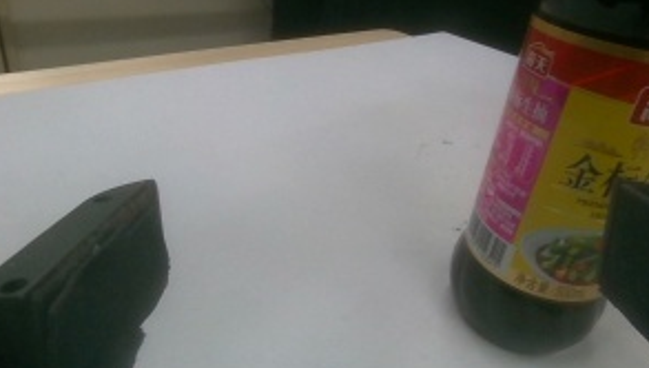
farther from lens, the spot at pixel (120,191) or the spot at pixel (444,291): spot at pixel (444,291)
farther from lens, the spot at pixel (249,3) or the spot at pixel (38,49): spot at pixel (249,3)
farther from lens, the spot at pixel (627,105) or the spot at pixel (182,45): spot at pixel (182,45)
the spot at pixel (120,191) to the spot at pixel (444,291) dist (inches): 7.2
depth at the spot at pixel (171,318) (inches): 7.9
true distance the spot at pixel (627,105) to the spot at pixel (182,45) (inches): 69.8
